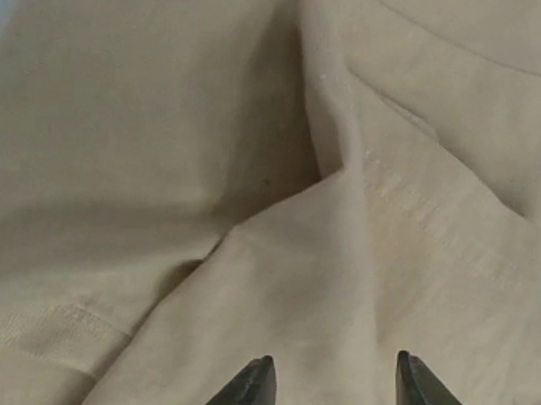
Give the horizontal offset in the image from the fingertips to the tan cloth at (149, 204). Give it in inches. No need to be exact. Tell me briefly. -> Roughly 2 in to the left for the tan cloth.
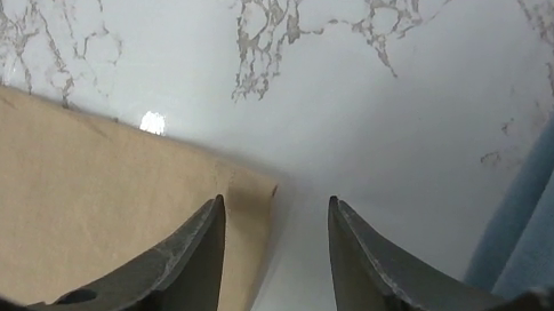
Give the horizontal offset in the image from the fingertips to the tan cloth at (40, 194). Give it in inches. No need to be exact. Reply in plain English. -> Roughly 4 in to the left for the tan cloth at (40, 194).
